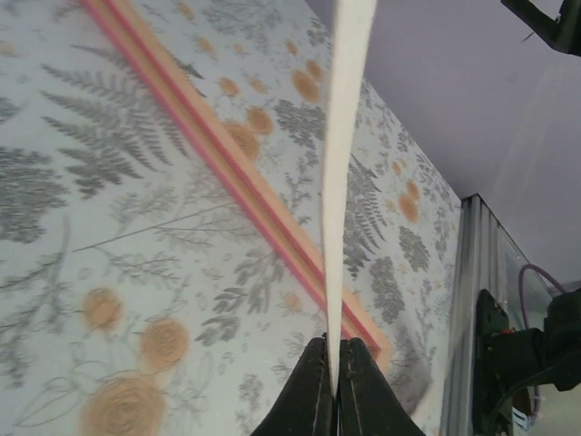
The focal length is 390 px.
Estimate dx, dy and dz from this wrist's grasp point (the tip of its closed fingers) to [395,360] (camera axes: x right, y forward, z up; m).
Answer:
(0.088, 0.266, -0.099)

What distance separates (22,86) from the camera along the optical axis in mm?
241

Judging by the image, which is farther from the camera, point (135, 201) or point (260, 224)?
point (260, 224)

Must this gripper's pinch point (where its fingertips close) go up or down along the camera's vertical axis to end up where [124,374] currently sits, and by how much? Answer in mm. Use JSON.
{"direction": "down", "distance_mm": 48}

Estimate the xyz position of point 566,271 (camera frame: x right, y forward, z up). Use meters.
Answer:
(0.537, 0.710, -0.103)

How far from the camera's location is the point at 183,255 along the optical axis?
0.26 metres

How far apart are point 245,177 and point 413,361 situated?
24.4 centimetres

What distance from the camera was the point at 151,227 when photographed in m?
0.26

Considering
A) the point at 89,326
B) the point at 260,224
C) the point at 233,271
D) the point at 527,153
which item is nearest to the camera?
the point at 89,326

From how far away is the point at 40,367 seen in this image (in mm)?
194

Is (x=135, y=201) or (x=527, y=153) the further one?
(x=527, y=153)

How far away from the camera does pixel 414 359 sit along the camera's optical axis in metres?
0.38

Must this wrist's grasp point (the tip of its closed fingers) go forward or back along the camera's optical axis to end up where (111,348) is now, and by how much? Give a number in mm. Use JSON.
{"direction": "forward", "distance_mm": 121}

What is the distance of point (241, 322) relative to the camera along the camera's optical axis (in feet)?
0.89

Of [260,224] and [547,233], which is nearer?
[260,224]

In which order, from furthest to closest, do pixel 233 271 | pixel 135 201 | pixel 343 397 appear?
pixel 233 271
pixel 135 201
pixel 343 397

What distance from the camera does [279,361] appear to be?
0.913 ft

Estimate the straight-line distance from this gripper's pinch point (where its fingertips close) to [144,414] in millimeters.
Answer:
162

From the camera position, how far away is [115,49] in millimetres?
294

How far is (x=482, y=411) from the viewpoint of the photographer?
407 millimetres

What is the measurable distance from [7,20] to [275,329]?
10.12 inches

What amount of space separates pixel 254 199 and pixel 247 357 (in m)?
0.12

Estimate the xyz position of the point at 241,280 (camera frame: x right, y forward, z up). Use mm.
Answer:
(-34, 285, -44)

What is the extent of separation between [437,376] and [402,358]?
0.191 ft

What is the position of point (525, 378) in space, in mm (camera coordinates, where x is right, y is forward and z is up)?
(259, 408, -177)

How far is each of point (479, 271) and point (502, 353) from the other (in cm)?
15.0

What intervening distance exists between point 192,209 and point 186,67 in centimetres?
12.9
